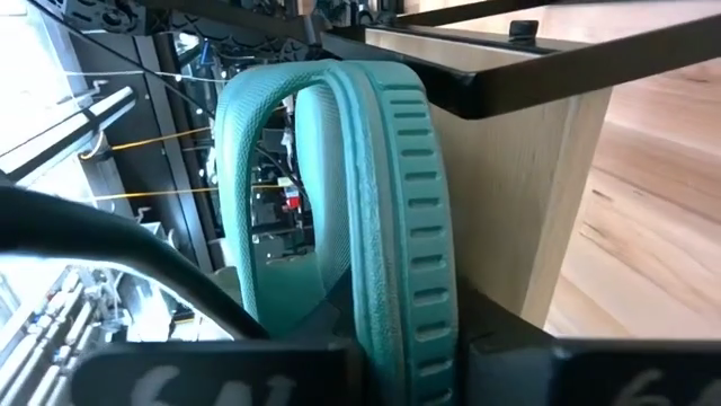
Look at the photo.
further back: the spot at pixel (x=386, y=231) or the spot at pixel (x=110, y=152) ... The spot at pixel (x=110, y=152)
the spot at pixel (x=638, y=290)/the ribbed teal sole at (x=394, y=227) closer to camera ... The ribbed teal sole at (x=394, y=227)
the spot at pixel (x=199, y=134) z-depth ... 464.4 cm
